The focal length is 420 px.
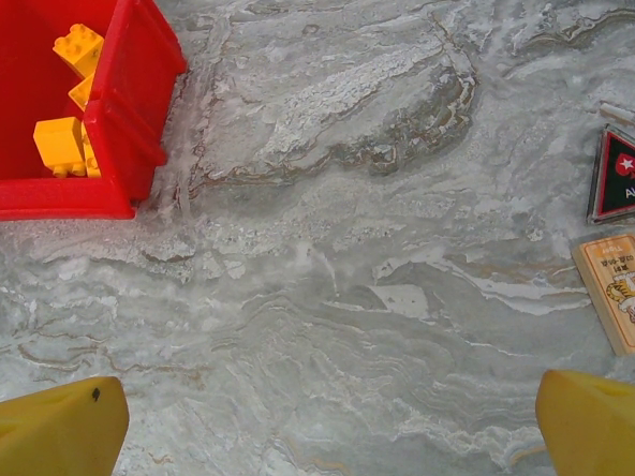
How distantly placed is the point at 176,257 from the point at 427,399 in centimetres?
18.5

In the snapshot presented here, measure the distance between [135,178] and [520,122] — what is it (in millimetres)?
261

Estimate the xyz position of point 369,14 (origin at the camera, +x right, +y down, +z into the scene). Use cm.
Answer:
(4.2, -18.1, 33.6)

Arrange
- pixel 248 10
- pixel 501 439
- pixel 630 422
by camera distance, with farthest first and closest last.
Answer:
pixel 248 10 > pixel 501 439 > pixel 630 422

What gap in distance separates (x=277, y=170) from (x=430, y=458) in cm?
20.3

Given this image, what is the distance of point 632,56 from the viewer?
27.5cm

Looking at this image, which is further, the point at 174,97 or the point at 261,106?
the point at 174,97

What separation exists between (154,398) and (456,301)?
192mm

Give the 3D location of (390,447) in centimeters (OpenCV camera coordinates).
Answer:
(3.9, 11.2, 22.2)

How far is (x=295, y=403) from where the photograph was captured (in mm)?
240

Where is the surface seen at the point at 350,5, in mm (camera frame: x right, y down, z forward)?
(27, -192, 343)

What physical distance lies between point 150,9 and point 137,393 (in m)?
0.265

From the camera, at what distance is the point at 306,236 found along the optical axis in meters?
0.277

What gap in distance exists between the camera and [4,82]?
319 mm

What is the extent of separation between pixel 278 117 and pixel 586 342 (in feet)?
0.813

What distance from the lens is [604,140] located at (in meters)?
0.251

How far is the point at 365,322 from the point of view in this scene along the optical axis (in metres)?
0.249

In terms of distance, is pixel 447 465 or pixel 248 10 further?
pixel 248 10

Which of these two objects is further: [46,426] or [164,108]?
[164,108]

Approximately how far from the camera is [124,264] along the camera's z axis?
29.7 centimetres

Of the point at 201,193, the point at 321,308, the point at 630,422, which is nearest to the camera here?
the point at 630,422

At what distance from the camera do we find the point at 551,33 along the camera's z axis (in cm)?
29.4

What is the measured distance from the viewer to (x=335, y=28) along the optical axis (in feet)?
1.106
